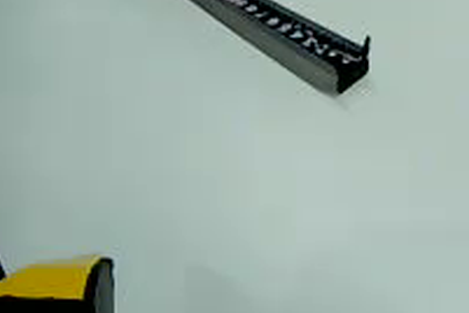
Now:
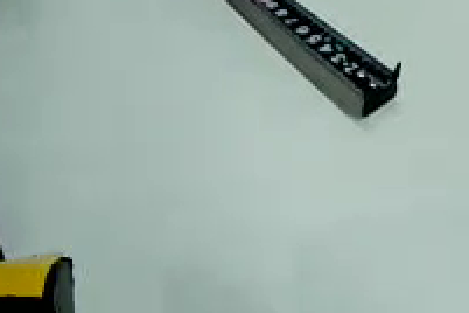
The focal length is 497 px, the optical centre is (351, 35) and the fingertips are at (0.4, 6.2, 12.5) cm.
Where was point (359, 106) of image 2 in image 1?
[333, 84]
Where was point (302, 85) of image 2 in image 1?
[277, 71]
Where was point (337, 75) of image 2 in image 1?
[309, 58]
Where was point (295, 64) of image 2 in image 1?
[268, 53]
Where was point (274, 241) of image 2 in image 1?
[265, 238]
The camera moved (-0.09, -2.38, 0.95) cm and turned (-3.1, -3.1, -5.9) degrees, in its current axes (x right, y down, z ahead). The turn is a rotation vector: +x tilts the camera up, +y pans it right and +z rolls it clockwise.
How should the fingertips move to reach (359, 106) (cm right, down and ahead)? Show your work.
In image 1: (333, 84)
Lens distortion: small
Without the rotation = (333, 84) rotated by (3.1, 3.1, 5.9) degrees = (356, 56)
Shift in y = 56 − 106 = -50 px
Pixels from centre = 56 − 35 = 21 px
Depth = (focal length × move down − pixels from centre × move ahead) / shift = (497 × (-2.38) − 21 × 0.95) / (-50) = (-1182.86 − 19.95) / (-50) = -1202.81 / (-50) = 24.1 cm
Right of the camera = (x − centre x) × depth / focal length = (359 − 351) × 24.1 / 497 = 0.4 cm
Down from the camera = (y − centre y) × depth / focal length = (106 − 35) × 24.1 / 497 = 3.4 cm
Offset = (right, down, depth) − fingertips = (0.4, 3.4, 24.1) − (0.4, 6.2, 12.5) = (0.0, -2.8, 11.6) cm
Would the fingertips close on that exact spot? no
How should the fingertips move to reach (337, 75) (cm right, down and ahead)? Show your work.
In image 1: (309, 58)
Lens distortion: small
Without the rotation = (309, 58) rotated by (3.1, 3.1, 5.9) degrees = (335, 28)
Shift in y = 28 − 75 = -47 px
Pixels from centre = 28 − 35 = -7 px
Depth = (focal length × move down − pixels from centre × move ahead) / shift = (497 × (-2.38) − (-7) × 0.95) / (-47) = (-1182.86 − (-6.65)) / (-47) = -1176.21 / (-47) = 25.0 cm
Right of the camera = (x − centre x) × depth / focal length = (337 − 351) × 25.0 / 497 = -0.7 cm
Down from the camera = (y − centre y) × depth / focal length = (75 − 35) × 25.0 / 497 = 2.0 cm
Offset = (right, down, depth) − fingertips = (-0.7, 2.0, 25.0) − (0.4, 6.2, 12.5) = (-1.1, -4.2, 12.5) cm
Would the fingertips close on that exact spot? no
